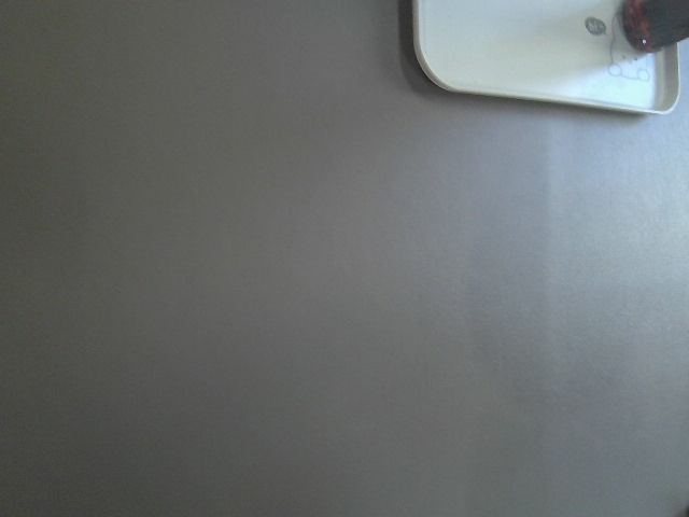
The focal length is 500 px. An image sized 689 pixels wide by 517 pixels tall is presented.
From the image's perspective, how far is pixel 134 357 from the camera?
0.898 feet

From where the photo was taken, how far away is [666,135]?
483 mm

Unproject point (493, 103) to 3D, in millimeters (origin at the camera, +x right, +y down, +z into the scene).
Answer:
(115, -122, 388)

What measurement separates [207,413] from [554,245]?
300mm

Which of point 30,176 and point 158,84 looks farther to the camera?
point 158,84

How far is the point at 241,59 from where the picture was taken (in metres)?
0.302

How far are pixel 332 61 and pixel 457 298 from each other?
187 millimetres

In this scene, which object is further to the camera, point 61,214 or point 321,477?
point 321,477

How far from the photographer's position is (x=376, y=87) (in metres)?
0.342

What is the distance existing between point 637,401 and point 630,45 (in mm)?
322

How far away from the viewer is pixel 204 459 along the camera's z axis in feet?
0.949

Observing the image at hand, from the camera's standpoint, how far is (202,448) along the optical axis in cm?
28.9

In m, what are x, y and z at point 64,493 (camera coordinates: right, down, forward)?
(-0.146, 0.121, 0.259)

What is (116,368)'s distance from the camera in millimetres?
270

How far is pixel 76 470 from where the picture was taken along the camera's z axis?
26.1 centimetres

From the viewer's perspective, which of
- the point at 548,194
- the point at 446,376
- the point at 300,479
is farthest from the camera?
the point at 548,194

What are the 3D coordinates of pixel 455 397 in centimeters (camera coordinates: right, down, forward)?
(8.1, 10.0, 36.7)

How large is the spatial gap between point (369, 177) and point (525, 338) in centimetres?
18.4

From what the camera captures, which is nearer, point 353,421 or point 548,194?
point 353,421

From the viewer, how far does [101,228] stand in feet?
0.878

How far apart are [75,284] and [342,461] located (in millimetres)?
194

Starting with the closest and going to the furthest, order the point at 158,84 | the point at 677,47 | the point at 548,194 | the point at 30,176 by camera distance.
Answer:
the point at 30,176 → the point at 158,84 → the point at 548,194 → the point at 677,47

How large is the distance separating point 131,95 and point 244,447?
212 millimetres
